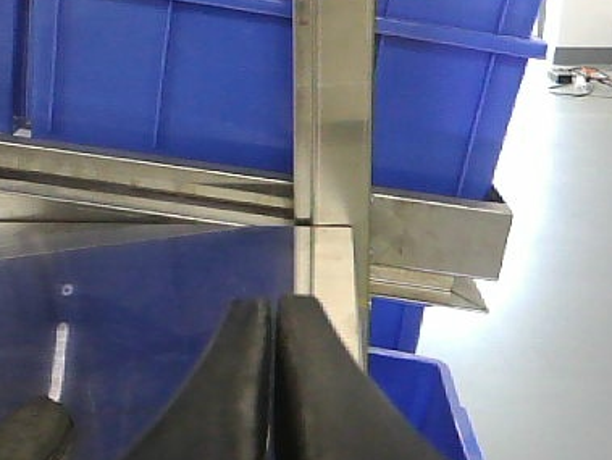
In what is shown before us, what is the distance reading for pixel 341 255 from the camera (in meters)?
0.606

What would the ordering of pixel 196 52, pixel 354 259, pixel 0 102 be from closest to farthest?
pixel 354 259 → pixel 196 52 → pixel 0 102

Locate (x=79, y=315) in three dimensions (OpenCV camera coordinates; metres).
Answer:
(-0.147, 0.056, 0.522)

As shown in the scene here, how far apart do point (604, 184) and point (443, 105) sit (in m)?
2.513

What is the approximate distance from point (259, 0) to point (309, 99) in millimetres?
109

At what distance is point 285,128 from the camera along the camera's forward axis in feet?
2.388

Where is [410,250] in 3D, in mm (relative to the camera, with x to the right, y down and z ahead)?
(93, 18, 723)

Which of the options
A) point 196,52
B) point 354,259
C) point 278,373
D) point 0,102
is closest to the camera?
point 278,373

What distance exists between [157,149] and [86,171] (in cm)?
7.3

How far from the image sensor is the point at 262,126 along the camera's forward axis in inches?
28.65

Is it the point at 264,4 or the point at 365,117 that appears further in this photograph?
the point at 264,4

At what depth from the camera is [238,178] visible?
691 mm

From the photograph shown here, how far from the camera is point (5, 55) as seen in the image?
744mm

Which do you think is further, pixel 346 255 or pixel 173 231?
pixel 173 231

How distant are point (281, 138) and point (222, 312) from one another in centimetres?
24.9

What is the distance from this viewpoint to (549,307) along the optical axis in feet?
7.133

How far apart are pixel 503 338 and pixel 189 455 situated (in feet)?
6.638

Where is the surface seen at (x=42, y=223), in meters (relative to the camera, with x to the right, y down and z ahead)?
(-0.221, -0.005, 0.664)

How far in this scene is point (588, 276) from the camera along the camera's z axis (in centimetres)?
234.4

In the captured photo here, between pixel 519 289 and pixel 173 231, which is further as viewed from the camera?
pixel 519 289

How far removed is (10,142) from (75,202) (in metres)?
0.088

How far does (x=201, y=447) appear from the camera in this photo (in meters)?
0.080

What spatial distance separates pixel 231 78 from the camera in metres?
0.710
